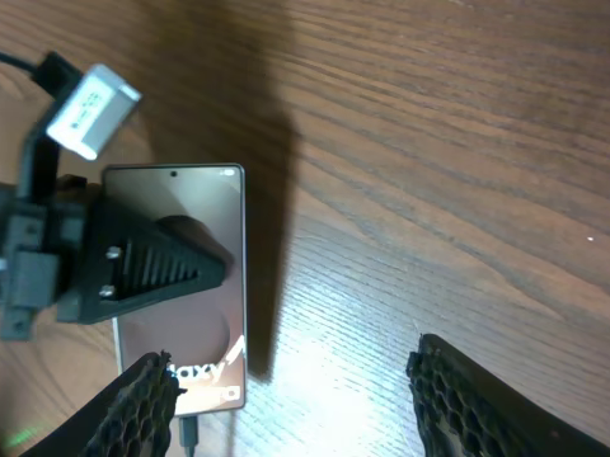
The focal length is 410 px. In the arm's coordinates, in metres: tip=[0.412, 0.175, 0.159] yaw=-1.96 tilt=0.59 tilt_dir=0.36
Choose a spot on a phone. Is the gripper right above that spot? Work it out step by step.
Phone: pixel (188, 196)
Spot straight below the gripper: (393, 283)
Error right in the image ~ -0.099 m
Error up in the image ~ 0.050 m
Image right, in the arm's axes = (cos(yaw), sin(yaw)) = (cos(-1.96), sin(-1.96)) = (-0.379, -0.925)
Image up, in the arm's axes = (-sin(yaw), cos(yaw)) = (0.925, -0.379)
Move = error right * image right + error up * image up = -0.099 * (-0.379, -0.925) + 0.050 * (0.925, -0.379) = (0.084, 0.073) m
Goal = tip + move = (0.412, 0.175) + (0.084, 0.073) = (0.496, 0.248) m
Distance to move = sqrt(0.084**2 + 0.073**2) = 0.111 m
Lined up (within 0.02 m)? 0.111 >= 0.02, so no
